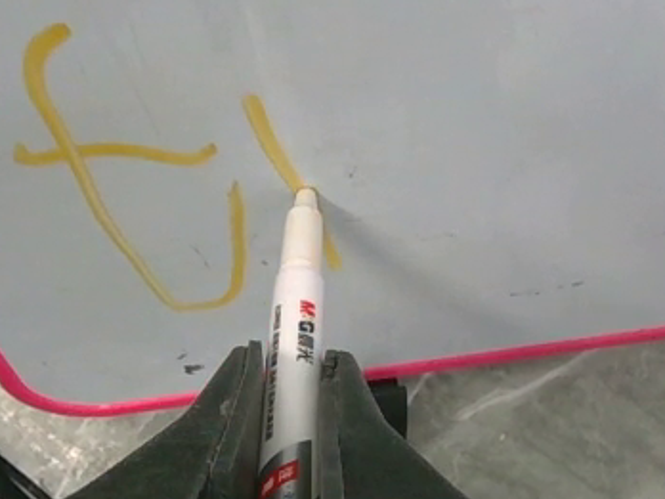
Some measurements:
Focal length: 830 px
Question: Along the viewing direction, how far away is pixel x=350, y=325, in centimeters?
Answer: 22.9 centimeters

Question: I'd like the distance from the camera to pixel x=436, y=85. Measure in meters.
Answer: 0.165 meters

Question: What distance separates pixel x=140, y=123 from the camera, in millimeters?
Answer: 162 millimeters

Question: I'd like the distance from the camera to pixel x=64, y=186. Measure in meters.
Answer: 0.172 meters

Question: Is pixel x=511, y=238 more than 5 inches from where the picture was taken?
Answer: yep

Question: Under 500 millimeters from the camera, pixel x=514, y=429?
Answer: yep

